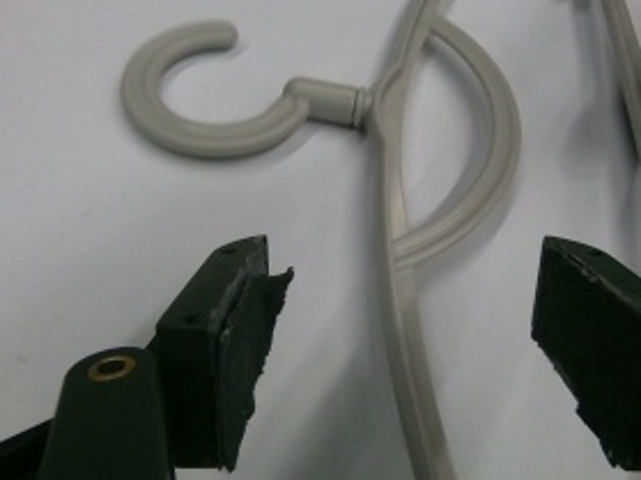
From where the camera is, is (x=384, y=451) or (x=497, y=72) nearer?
(x=384, y=451)

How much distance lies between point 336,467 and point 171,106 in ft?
0.440

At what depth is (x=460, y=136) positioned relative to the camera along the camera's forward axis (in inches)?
7.42

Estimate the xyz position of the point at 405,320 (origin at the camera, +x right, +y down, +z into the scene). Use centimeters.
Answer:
(2.5, 2.4, 14.6)

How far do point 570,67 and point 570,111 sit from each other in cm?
2.9

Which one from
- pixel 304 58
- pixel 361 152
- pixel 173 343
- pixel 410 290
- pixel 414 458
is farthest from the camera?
pixel 304 58

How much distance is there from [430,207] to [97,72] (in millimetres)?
132

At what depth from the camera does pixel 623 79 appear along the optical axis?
0.687 feet

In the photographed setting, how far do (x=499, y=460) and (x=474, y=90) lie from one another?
143 mm

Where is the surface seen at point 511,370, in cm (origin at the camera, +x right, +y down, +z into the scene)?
(5.6, 3.8, 14.1)

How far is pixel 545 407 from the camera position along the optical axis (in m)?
0.136

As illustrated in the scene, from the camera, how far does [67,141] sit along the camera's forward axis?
0.173 m

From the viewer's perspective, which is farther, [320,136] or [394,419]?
[320,136]

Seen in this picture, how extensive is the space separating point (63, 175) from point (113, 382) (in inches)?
4.88

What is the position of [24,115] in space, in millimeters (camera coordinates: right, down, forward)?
(-100, -42, 177)

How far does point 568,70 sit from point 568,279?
0.546ft

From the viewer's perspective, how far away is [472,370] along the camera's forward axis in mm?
140

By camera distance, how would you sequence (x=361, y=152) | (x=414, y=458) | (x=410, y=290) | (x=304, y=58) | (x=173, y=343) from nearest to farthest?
(x=173, y=343)
(x=414, y=458)
(x=410, y=290)
(x=361, y=152)
(x=304, y=58)

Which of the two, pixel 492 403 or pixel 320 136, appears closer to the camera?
pixel 492 403

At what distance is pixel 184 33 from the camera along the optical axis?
203 millimetres

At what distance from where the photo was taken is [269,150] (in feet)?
0.581

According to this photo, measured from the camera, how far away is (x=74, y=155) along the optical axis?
17.0cm

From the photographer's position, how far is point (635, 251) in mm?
166
